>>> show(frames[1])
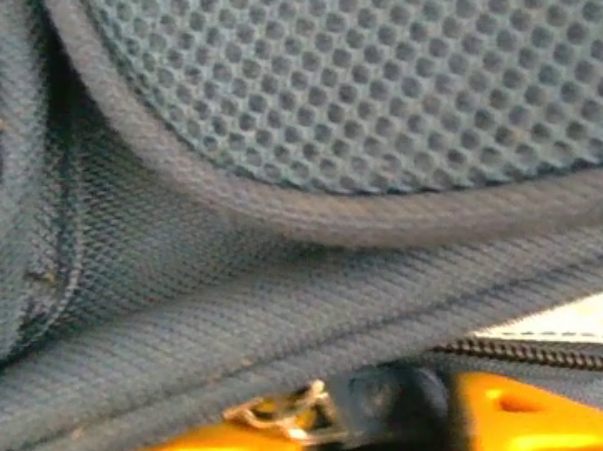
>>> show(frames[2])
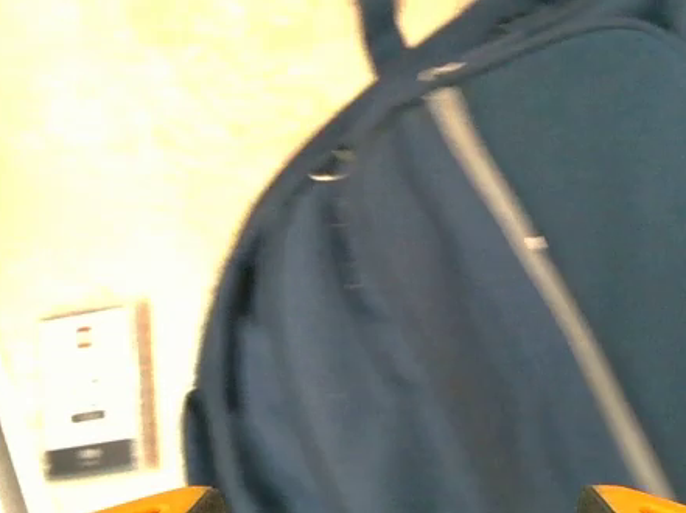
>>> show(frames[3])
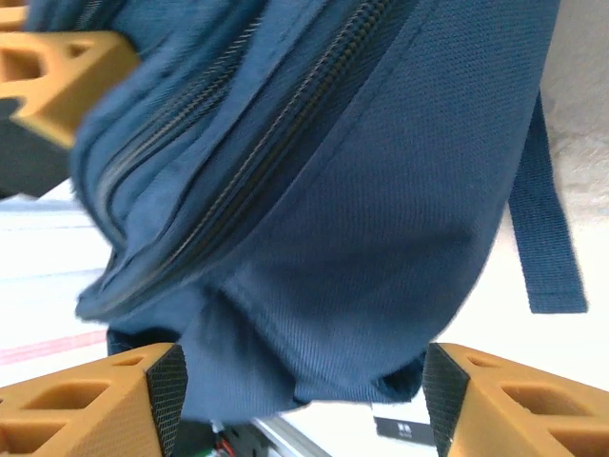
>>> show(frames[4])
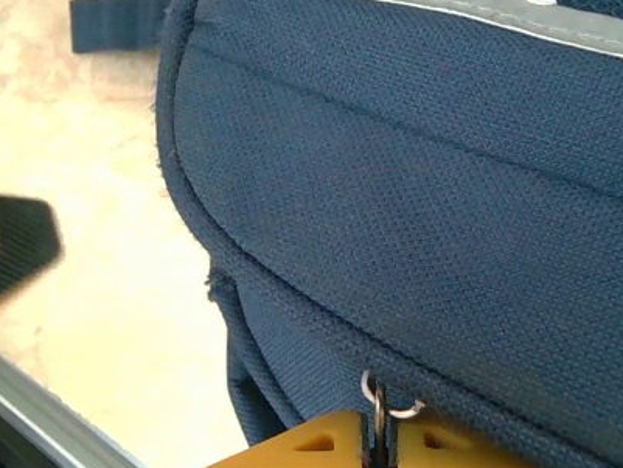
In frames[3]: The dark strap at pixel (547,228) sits eighteen centimetres from the camera.
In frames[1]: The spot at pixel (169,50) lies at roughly seven centimetres from the camera.
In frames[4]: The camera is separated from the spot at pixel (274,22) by ten centimetres.
